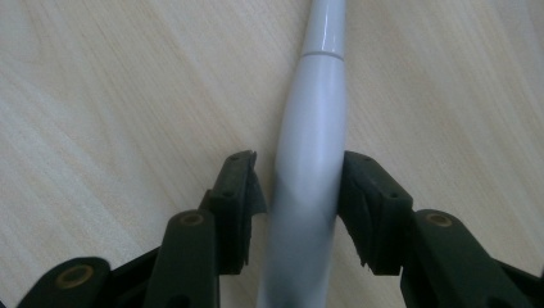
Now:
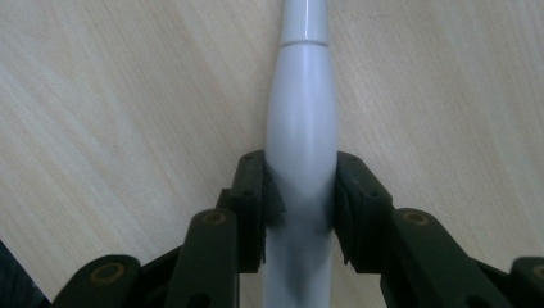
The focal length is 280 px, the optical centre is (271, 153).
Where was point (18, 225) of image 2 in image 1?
[1, 257]
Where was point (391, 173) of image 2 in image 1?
hidden
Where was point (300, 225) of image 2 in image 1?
[300, 222]
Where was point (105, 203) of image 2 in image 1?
[100, 223]
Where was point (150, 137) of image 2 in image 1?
[147, 152]
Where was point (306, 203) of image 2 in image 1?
[303, 200]
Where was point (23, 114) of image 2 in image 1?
[13, 138]
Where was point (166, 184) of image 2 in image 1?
[163, 197]
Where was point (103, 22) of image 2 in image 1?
[99, 46]
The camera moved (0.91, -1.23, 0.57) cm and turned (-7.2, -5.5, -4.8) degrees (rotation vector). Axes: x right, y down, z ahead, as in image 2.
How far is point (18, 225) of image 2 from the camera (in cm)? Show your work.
In image 1: (1, 257)
Lens distortion: small
Corrected for the turn = (1, 257) rotated by (7.2, 5.5, 4.8) degrees = (50, 193)
Shift in x = 50 − 18 = 32 px
Pixels from centre = 50 − 271 = -221 px
Depth = (focal length × move right − pixels from centre × move ahead) ÷ shift = (280 × 0.91 − (-221) × 0.57) ÷ 32 = (254.8 − (-125.97)) ÷ 32 = 380.77 ÷ 32 = 11.9 cm
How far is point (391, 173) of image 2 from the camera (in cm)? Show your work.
In image 1: hidden, so can't triangulate
Depth by eye ≈ 11.5 cm
